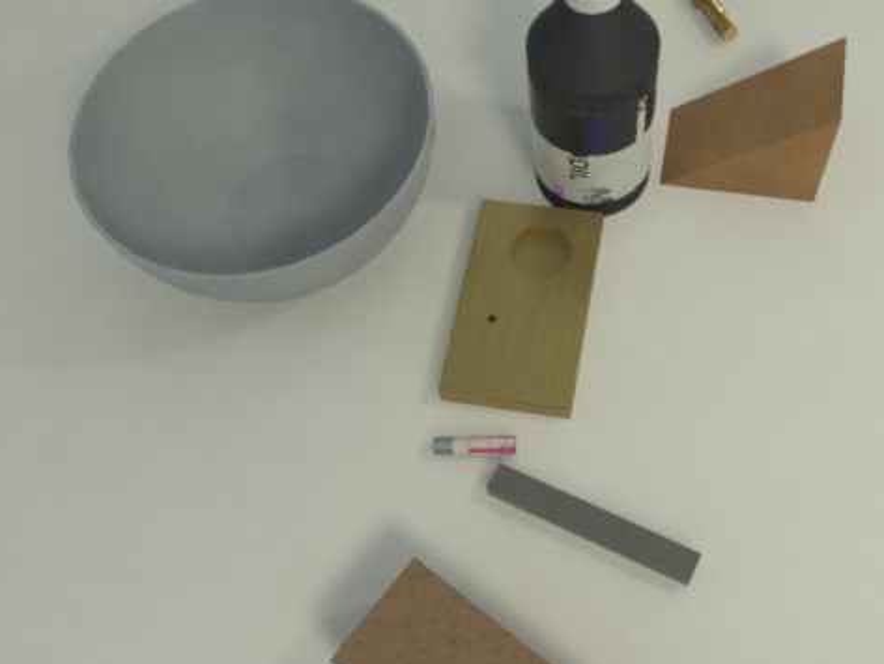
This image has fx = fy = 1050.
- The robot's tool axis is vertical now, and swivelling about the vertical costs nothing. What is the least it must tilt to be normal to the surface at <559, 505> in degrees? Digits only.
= 0
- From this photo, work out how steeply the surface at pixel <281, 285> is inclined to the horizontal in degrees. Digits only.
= 80
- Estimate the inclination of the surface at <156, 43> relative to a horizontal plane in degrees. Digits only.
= 84
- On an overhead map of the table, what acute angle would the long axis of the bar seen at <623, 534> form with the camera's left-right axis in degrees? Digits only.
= 28
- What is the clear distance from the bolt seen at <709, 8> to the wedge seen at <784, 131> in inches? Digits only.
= 2.1
